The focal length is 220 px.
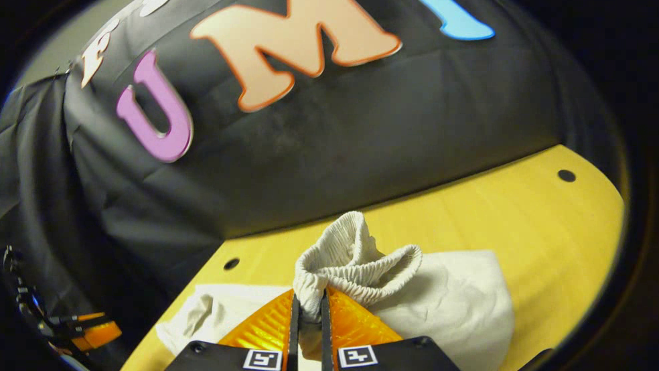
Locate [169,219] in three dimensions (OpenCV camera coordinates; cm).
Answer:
(-51.4, 11.7, 54.7)

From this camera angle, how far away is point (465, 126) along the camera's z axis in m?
0.400

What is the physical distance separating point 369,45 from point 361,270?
0.421 m

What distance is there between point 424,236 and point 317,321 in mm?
307

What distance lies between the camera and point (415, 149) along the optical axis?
44.0 cm

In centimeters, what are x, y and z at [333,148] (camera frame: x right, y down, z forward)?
(1.0, -8.9, 44.6)

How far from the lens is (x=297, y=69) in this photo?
0.355m

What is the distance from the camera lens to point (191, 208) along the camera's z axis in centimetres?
51.7

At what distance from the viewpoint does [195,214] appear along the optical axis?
53.1cm

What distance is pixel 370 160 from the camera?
1.511 ft

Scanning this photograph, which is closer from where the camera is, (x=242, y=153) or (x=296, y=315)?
(x=296, y=315)

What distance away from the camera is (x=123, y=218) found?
1.690 ft

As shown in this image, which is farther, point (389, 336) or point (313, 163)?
point (313, 163)

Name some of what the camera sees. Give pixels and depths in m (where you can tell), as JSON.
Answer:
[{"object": "wall", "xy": [234, 177], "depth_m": 0.469}, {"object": "gathered waistband", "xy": [354, 264]}, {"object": "trouser cloth", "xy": [459, 308], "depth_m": 0.148}]

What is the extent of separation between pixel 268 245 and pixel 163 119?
45.1 cm

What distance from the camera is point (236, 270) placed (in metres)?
0.465

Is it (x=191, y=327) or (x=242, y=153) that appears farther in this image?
(x=242, y=153)

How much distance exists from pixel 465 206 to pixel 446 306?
0.933 feet
